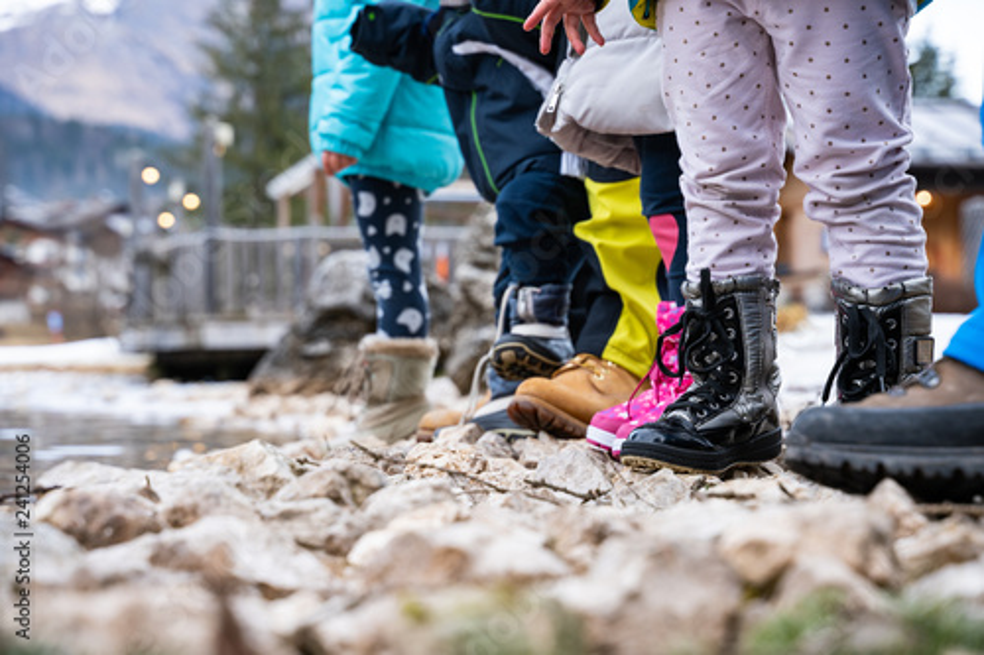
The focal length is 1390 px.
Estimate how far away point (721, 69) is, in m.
1.379
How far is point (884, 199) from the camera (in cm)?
133.1
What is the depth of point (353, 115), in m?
2.119
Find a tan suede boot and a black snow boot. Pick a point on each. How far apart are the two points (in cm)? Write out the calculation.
Tan suede boot: pixel (571, 396), depth ≈ 168.0 cm
Black snow boot: pixel (719, 382), depth ≈ 140.5 cm
Gap in the image plane ≈ 13.6 cm
Depth gap = 168.0 - 140.5 = 27.5 cm
Total distance = sqrt(gap in the image plane^2 + depth gap^2) = sqrt(13.6^2 + 27.5^2) = 30.7 cm
